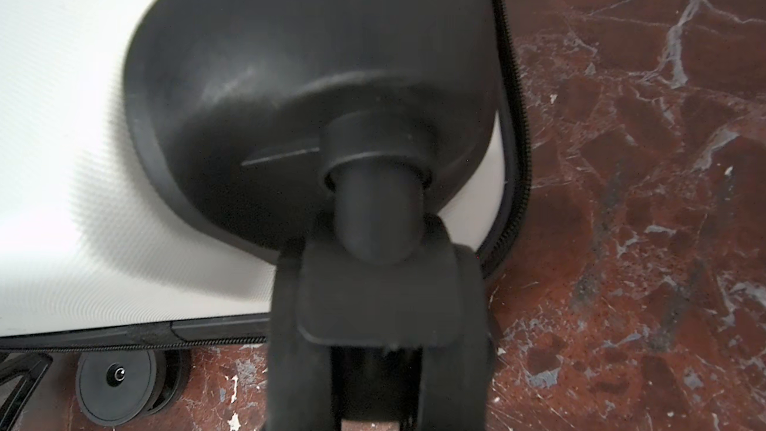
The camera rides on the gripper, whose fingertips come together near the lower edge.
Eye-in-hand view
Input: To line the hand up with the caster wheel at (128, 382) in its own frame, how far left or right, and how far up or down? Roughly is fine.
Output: Left 153 millimeters, down 128 millimeters.
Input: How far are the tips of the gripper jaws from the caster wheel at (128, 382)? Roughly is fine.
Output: Around 233 millimeters.
